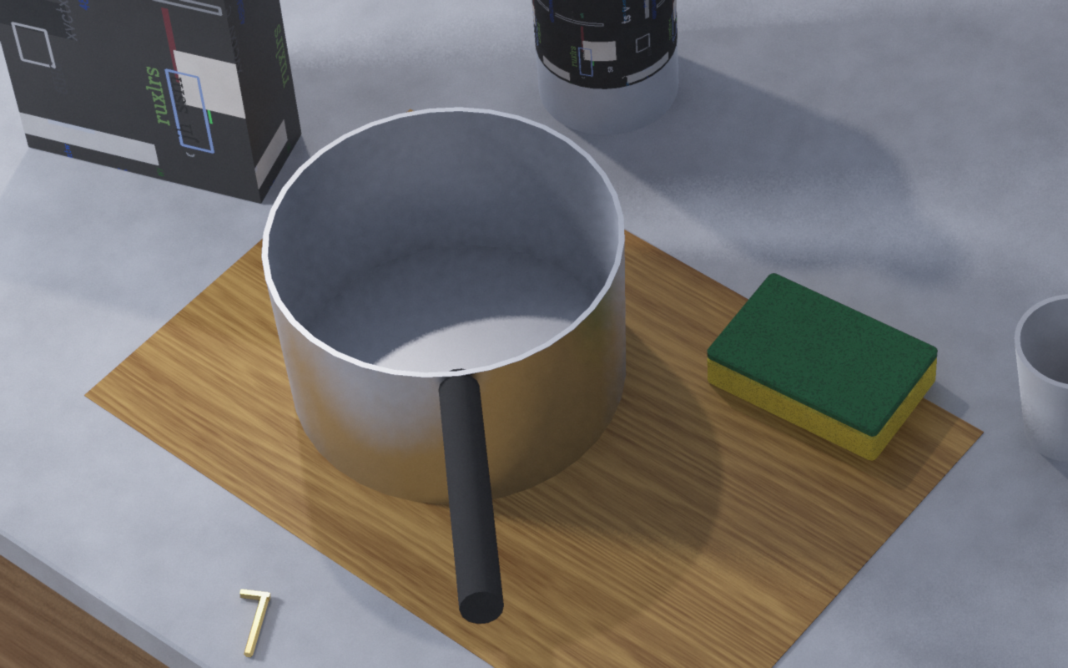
<question>Next, the distance between the sponge at 822,366 and the pot at 446,291. I need it in m.</question>
<answer>0.23 meters</answer>
<question>How much distance lies between the hex key at 257,619 and the spot at pixel 465,493, point to point (m)?</question>
<answer>0.18 meters</answer>
<question>please estimate depth for the spot at pixel 486,110
I need it in m.</question>
<answer>1.71 meters</answer>
<question>Determine whether the pot at 446,291 is positioned at a distance of less than 1 meter from the camera.</question>
<answer>no</answer>
<question>What's the z-distance of the sponge at 822,366 from the camera (m)?</question>
<answer>1.68 meters</answer>
<question>Let me know the depth of the hex key at 257,619. I need it in m.</question>
<answer>1.62 meters</answer>
